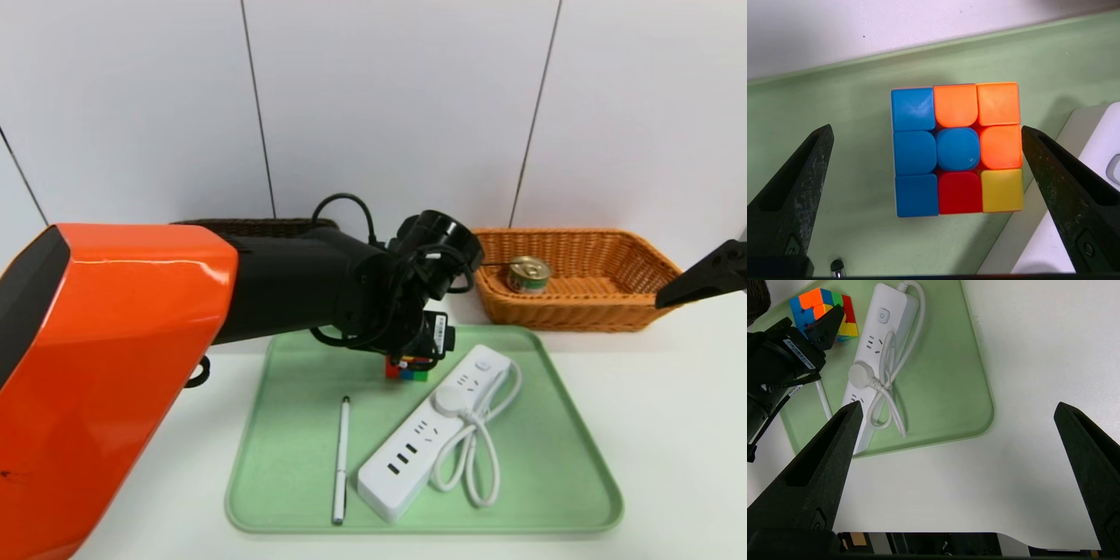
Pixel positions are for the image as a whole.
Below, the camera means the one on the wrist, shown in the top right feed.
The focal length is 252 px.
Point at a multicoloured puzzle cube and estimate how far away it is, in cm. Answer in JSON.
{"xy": [957, 148], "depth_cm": 10.8}
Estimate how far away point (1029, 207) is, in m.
0.151
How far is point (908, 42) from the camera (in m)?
0.168
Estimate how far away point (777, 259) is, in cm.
5.9
